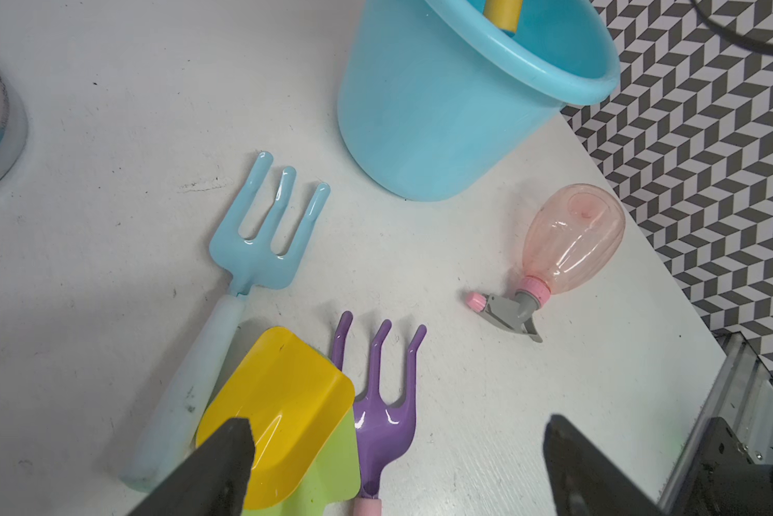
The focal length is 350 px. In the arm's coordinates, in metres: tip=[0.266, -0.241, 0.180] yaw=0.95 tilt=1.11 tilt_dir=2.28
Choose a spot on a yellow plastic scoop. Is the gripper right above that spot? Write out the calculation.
Yellow plastic scoop: at (285, 389)
Where the gripper would land: (262, 445)
Offset right in the picture ~ 0.007 m
Offset up in the picture ~ 0.028 m
Picture right, in the arm's axes = (cos(yaw), sin(yaw)) = (cos(0.95), sin(0.95)) = (0.582, 0.813)
Picture up, in the arm's axes = (-sin(yaw), cos(yaw)) = (-0.813, 0.582)
Move = offset right * picture right + offset up * picture up = 0.007 * (0.582, 0.813) + 0.028 * (-0.813, 0.582) = (-0.019, 0.022) m
Target = tip + move = (0.266, -0.241) + (-0.019, 0.022) = (0.247, -0.219) m
Distance to move = sqrt((-0.019)**2 + 0.022**2) = 0.029 m
Lined up (within 0.02 m)? 0.029 >= 0.02, so no
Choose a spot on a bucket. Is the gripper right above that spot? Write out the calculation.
Bucket: at (451, 89)
Where the gripper would land: (262, 445)
Offset right in the picture ~ 0.070 m
Offset up in the picture ~ 0.195 m
Picture right, in the arm's axes = (cos(yaw), sin(yaw)) = (cos(0.95), sin(0.95)) = (0.582, 0.813)
Picture up, in the arm's axes = (-sin(yaw), cos(yaw)) = (-0.813, 0.582)
Move = offset right * picture right + offset up * picture up = 0.070 * (0.582, 0.813) + 0.195 * (-0.813, 0.582) = (-0.118, 0.170) m
Target = tip + move = (0.266, -0.241) + (-0.118, 0.170) = (0.148, -0.071) m
Distance to move = sqrt((-0.118)**2 + 0.170**2) = 0.207 m
Lined up (within 0.02 m)? 0.207 >= 0.02, so no
